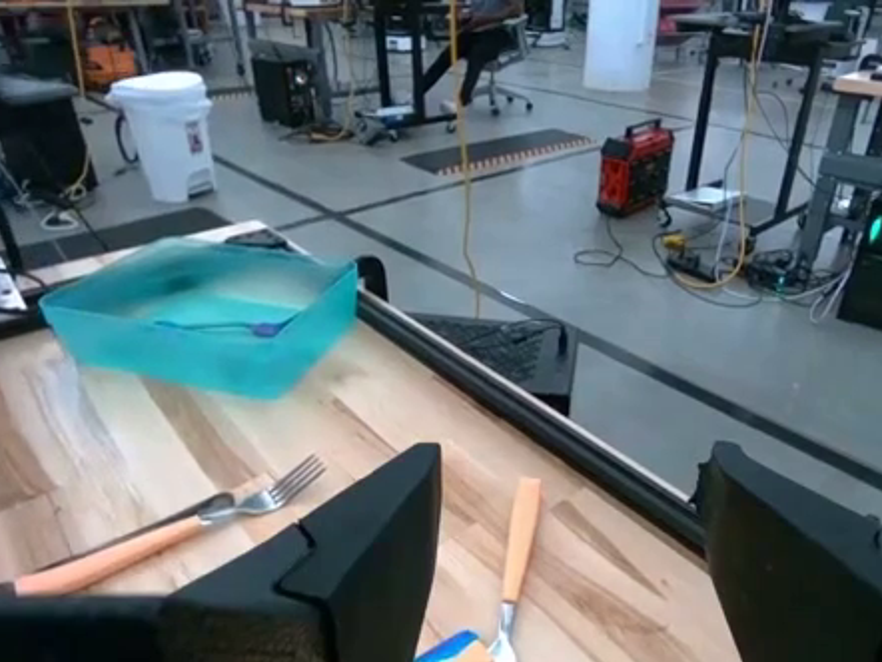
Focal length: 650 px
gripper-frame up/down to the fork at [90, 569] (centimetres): 21.6 down
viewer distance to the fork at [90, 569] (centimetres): 41.5
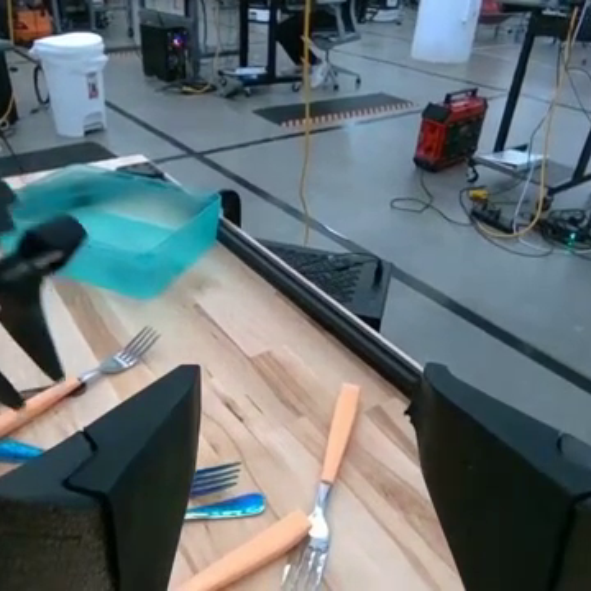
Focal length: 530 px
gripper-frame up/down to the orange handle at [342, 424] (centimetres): 20.3 down
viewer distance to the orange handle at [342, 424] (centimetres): 45.6
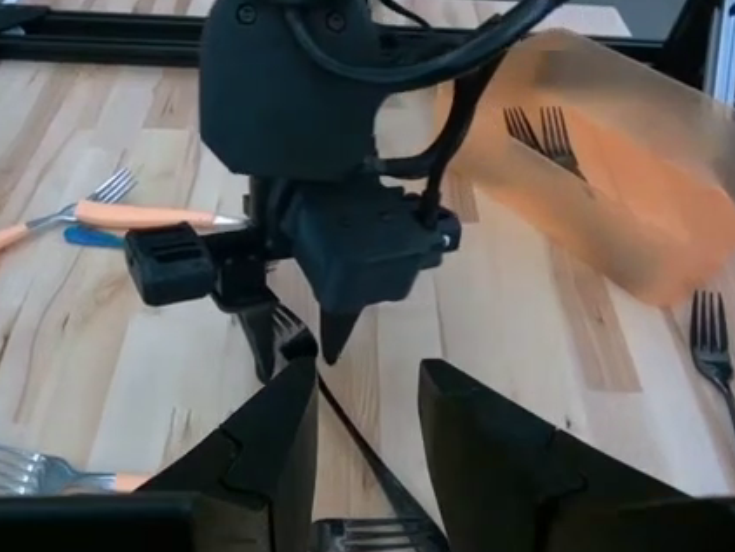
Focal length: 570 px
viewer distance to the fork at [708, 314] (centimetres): 40.9
